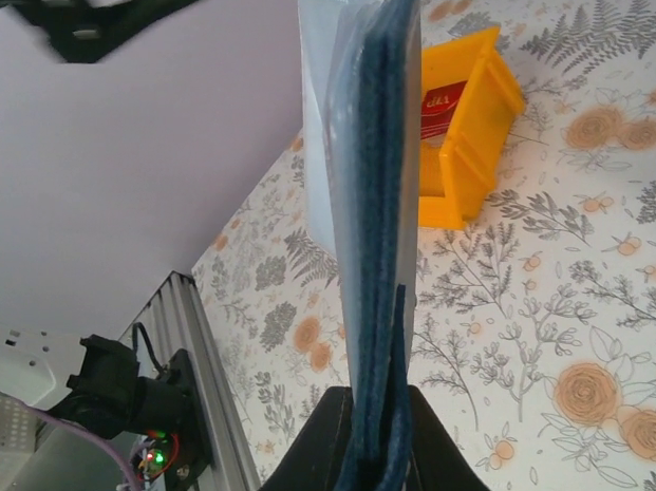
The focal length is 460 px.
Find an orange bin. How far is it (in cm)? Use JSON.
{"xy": [458, 164], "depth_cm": 37.5}
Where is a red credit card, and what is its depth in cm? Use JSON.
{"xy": [441, 100], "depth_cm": 47.7}
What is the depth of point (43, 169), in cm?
64.5
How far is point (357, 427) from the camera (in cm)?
7.3
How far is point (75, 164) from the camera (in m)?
0.66
